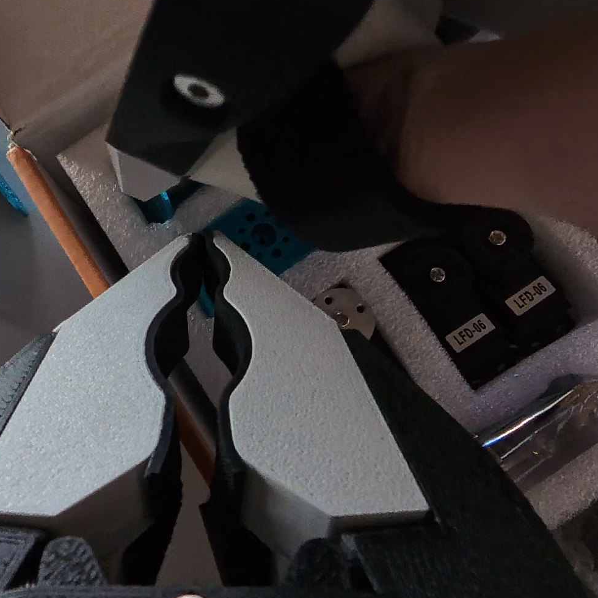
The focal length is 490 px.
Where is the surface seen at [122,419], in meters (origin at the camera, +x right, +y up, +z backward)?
(-0.028, -0.019, -0.074)

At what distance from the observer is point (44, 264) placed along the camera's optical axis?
21.7 cm

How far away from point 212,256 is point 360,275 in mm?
54

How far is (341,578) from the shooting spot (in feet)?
0.198

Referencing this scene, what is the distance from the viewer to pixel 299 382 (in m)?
0.086

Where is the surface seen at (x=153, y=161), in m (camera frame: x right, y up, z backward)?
(-0.026, 0.024, -0.082)

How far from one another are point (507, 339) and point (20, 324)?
0.197 metres

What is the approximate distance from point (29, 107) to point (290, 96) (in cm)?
11.8

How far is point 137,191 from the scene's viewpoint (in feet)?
0.369

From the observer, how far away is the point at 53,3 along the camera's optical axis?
14.2 cm

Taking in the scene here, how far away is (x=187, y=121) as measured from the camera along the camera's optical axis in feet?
0.177

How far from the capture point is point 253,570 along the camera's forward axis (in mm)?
177

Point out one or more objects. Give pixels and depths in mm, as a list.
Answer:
- foam [393, 328]: 156 mm

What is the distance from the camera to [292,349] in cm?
9.3

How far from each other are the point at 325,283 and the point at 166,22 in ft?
0.388
